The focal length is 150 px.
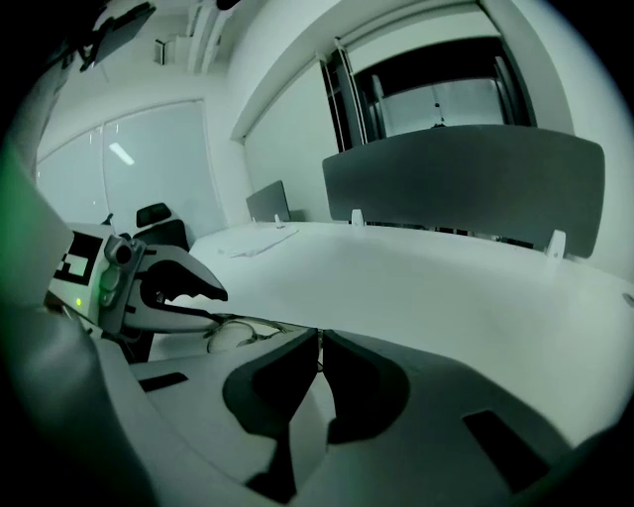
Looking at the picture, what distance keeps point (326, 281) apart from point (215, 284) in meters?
0.156

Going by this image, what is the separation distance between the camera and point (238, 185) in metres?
1.514

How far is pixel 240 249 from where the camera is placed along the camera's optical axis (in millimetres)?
498

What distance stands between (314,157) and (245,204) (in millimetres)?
1162

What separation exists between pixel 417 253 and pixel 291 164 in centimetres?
103.5

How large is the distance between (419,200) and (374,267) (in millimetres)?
241

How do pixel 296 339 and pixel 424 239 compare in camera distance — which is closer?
pixel 296 339

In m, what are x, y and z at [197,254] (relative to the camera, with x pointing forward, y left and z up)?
(0.574, 0.556, -0.004)

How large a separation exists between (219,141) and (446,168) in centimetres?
203.9

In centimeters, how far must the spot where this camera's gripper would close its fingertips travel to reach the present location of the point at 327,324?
6.0

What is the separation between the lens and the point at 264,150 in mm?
1147

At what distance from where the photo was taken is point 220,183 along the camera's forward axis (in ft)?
4.576

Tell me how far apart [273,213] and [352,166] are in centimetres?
71.6

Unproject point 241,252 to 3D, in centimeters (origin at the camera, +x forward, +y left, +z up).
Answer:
(45.8, 25.6, 0.7)

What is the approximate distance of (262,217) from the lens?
3.971 ft

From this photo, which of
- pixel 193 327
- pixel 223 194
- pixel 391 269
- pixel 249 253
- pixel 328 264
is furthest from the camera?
pixel 223 194

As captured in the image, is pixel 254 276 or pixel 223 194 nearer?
pixel 254 276

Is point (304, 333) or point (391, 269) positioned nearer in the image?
point (304, 333)

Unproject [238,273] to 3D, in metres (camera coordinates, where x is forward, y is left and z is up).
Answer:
(0.316, 0.185, -0.045)

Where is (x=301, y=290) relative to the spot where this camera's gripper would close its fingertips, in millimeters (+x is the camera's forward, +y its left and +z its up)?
(119, 20, -4)

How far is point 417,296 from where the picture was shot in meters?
0.165

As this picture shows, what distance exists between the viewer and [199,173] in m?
1.228

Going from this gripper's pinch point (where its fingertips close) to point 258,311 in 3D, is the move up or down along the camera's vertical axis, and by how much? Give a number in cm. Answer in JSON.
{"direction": "down", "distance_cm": 2.7}

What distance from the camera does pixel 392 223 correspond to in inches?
17.34

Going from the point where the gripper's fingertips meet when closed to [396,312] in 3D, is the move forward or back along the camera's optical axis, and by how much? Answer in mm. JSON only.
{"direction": "forward", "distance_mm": 46}

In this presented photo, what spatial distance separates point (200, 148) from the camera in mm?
1156

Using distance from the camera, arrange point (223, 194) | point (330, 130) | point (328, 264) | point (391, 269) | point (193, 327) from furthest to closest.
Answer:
point (223, 194) → point (330, 130) → point (328, 264) → point (391, 269) → point (193, 327)
